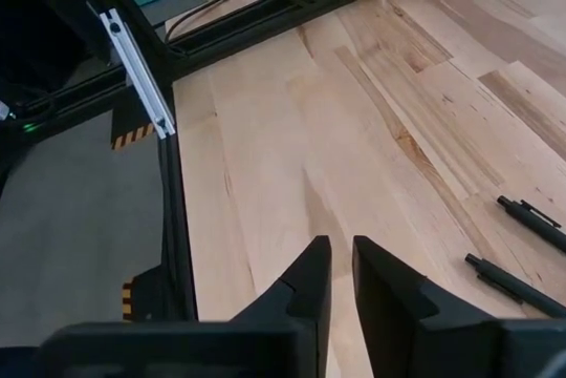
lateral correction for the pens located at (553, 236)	right
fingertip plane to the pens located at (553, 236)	107 millimeters
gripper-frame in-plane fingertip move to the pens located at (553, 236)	right 152 millimeters / down 55 millimeters
